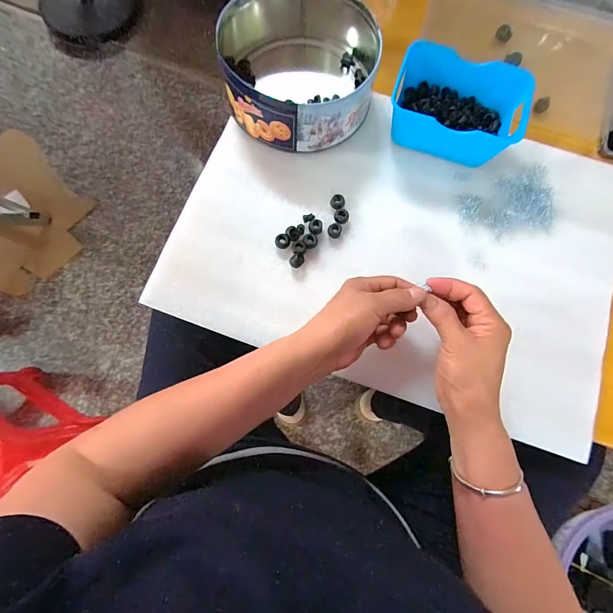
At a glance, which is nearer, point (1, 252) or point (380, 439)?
point (380, 439)

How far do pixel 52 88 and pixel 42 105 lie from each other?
0.074 m

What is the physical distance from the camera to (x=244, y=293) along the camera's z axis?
15.94 inches

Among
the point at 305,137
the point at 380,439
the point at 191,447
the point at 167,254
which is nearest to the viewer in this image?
the point at 191,447

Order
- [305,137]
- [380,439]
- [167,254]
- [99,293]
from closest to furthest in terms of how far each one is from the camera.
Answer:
[167,254] < [305,137] < [380,439] < [99,293]

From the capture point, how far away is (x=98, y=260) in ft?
3.172

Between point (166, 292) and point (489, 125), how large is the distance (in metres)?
0.445

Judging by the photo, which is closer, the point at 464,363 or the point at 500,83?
the point at 464,363

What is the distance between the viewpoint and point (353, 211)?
435 mm

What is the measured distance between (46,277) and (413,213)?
38.75 inches

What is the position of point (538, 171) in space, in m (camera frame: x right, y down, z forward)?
(0.294, -0.171, 0.442)

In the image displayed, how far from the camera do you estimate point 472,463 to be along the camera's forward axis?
0.304 meters

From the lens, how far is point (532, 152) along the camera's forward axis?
452 millimetres

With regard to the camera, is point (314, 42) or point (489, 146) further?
point (314, 42)

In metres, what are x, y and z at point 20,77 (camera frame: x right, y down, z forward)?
(-0.942, -0.756, 1.150)

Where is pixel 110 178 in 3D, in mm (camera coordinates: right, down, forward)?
(-584, -381, 1037)

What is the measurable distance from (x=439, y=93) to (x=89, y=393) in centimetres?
96.6

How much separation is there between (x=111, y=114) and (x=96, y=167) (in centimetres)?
18.8

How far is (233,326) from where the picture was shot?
39.5cm

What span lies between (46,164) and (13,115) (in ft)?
0.822

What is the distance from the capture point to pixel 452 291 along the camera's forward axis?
12.93 inches

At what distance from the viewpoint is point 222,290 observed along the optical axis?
1.320 feet

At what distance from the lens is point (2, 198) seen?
0.992 meters
